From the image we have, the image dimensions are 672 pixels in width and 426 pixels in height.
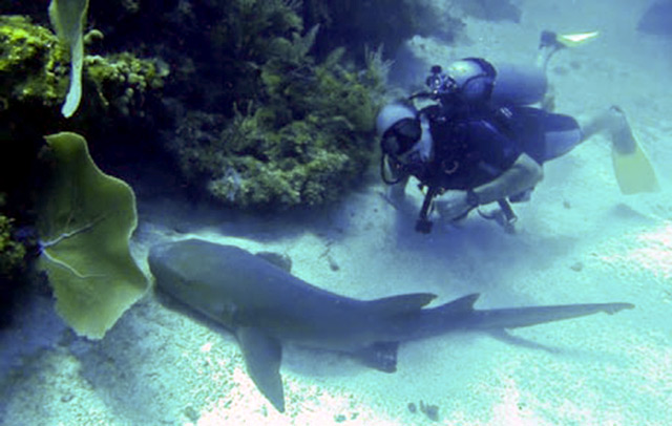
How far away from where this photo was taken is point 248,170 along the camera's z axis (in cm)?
535

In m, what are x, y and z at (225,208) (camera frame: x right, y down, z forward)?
(-1.33, -0.06, 5.55)

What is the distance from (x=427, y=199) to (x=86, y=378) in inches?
154

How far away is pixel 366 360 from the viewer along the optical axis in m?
4.83

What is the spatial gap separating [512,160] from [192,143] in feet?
12.8

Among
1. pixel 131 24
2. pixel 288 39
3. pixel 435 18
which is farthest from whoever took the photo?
pixel 435 18

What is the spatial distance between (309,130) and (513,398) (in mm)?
3840

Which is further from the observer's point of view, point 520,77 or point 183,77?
point 520,77

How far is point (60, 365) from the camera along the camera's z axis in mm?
3238

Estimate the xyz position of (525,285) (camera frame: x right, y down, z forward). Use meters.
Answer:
(2.66, 1.02, 6.48)

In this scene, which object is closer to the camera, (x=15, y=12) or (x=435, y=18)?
(x=15, y=12)

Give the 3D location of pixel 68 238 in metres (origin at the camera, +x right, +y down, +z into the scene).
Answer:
(-1.80, 0.17, 3.10)

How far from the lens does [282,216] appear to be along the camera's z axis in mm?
5855

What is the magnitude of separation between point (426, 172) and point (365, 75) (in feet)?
8.24

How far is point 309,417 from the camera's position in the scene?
404 centimetres

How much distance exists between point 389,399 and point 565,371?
2206mm

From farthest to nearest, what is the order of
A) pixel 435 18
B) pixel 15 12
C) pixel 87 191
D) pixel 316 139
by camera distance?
pixel 435 18 → pixel 316 139 → pixel 15 12 → pixel 87 191

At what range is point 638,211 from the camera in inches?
334

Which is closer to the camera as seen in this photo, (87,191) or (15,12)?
(87,191)

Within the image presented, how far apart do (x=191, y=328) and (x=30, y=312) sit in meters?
1.24

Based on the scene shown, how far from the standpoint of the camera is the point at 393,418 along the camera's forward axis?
434 cm

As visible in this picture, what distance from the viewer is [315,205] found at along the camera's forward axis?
5965 millimetres

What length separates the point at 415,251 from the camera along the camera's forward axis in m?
6.37
